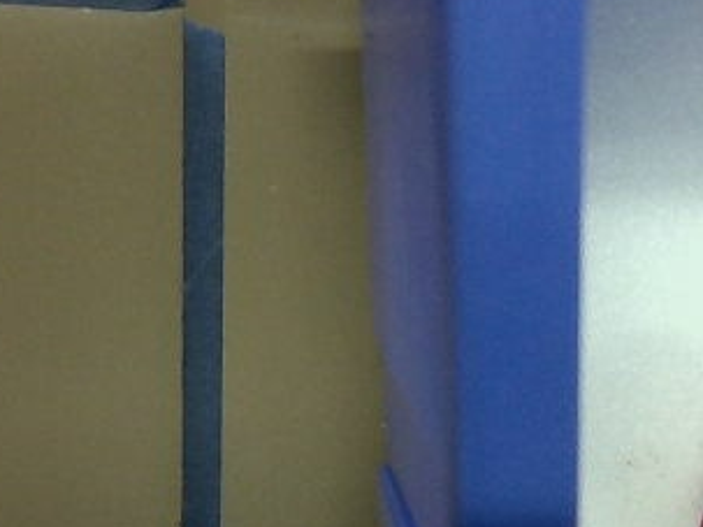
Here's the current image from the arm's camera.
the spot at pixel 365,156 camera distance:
27 cm.
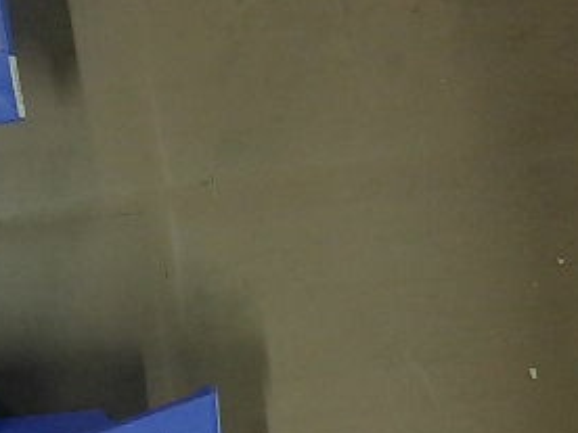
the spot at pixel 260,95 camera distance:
42 cm.
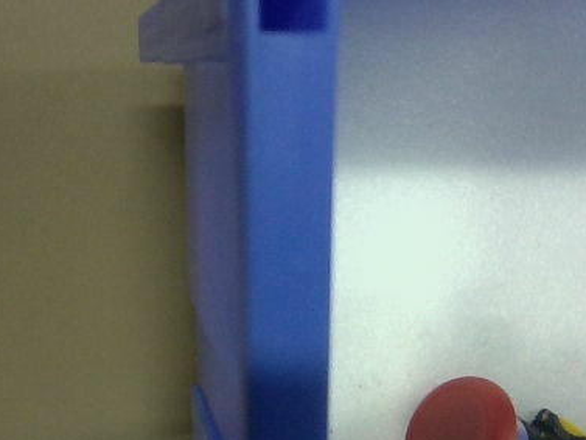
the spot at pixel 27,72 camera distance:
25 cm.
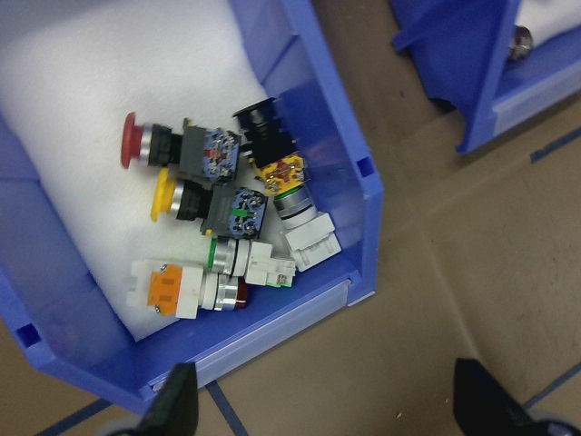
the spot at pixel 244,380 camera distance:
37 cm.
